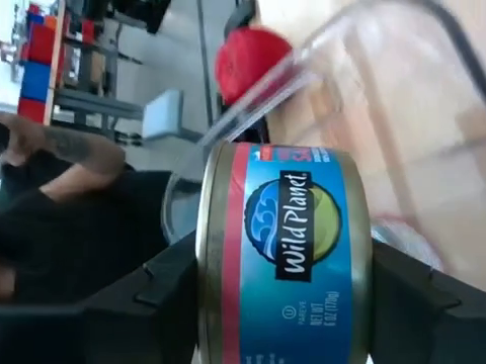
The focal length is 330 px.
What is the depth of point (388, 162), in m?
0.195
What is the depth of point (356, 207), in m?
0.085
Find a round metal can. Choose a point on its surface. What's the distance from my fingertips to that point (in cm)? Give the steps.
Where the fingertips would meet: at (276, 239), depth ≈ 10.9 cm
Round metal can: at (286, 248), depth ≈ 7.7 cm
Ahead = object depth - fingertip depth = 7.7 - 10.9 = -3.2 cm
Right of the fingertips ≈ -0.1 cm
Down from the fingertips ≈ -0.3 cm
Distance = sqrt(ahead^2 + right^2 + down^2) = sqrt((-3.2)^2 + (-0.1)^2 + (-0.3)^2) = 3.2 cm
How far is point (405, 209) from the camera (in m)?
0.183
